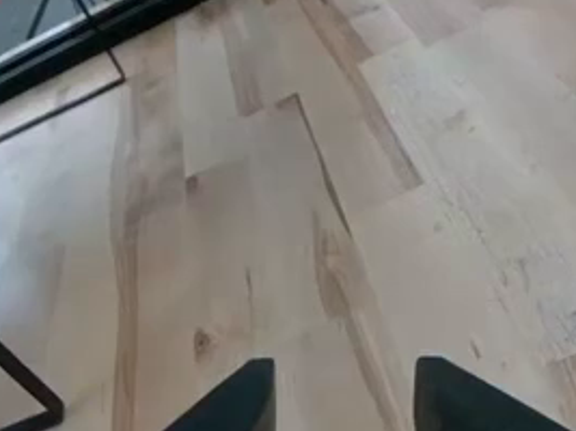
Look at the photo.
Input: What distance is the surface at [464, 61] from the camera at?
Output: 0.422 meters.
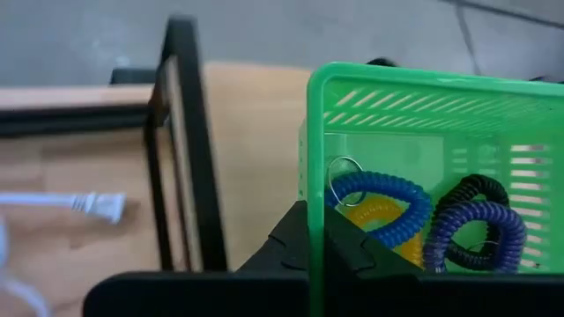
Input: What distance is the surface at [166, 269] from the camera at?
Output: 0.260 meters.
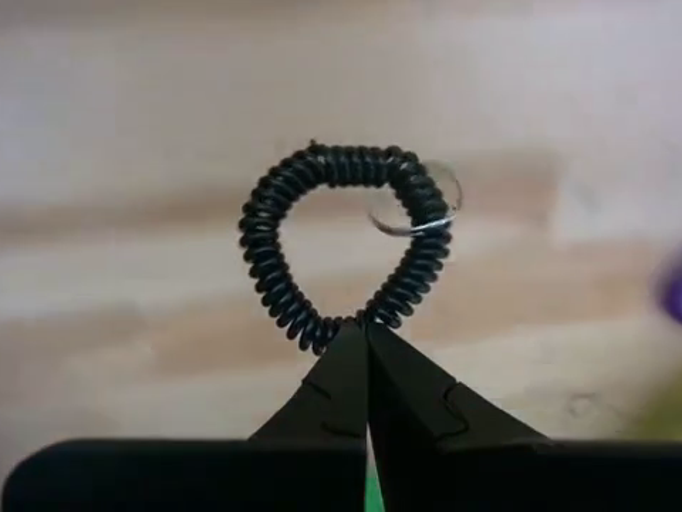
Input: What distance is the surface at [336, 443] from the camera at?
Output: 0.036 meters.
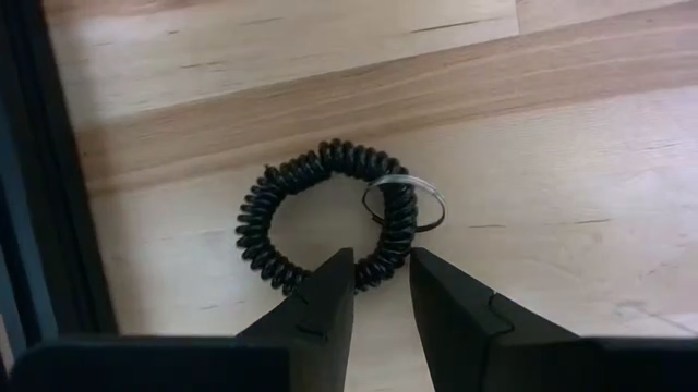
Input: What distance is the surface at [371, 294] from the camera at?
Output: 0.114 meters.
